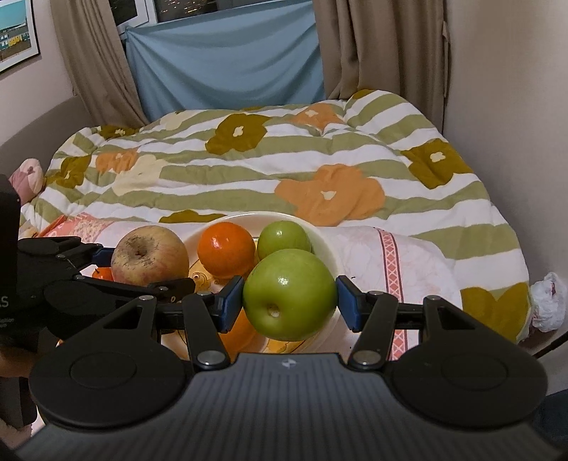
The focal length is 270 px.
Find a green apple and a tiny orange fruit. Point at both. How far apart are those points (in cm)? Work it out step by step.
Green apple: at (290, 292), depth ≈ 11.5 cm
Tiny orange fruit: at (225, 247), depth ≈ 26.1 cm
Difference in the image plane ≈ 6.3 cm
Depth difference = 26.1 - 11.5 = 14.6 cm
Distance = √(difference in the image plane² + depth difference²) = √(6.3² + 14.6²) = 15.9 cm
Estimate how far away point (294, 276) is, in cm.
11.9
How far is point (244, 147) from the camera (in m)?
0.860
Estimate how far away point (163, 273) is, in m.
0.191
